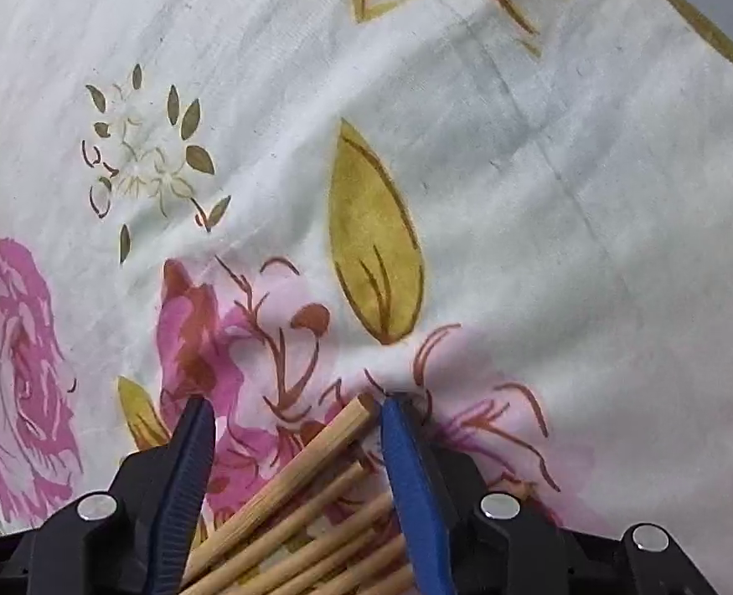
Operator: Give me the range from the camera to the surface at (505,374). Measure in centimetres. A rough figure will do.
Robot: I'd say 12 cm.
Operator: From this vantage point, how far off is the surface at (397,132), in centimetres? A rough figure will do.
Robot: I'd say 12 cm.
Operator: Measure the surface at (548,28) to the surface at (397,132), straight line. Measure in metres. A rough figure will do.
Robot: I'd say 0.05 m.
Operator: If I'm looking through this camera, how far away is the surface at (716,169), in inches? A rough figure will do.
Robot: I'd estimate 4 in.
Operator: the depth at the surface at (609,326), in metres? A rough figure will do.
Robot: Estimated at 0.11 m.
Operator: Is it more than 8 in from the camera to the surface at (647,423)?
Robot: No
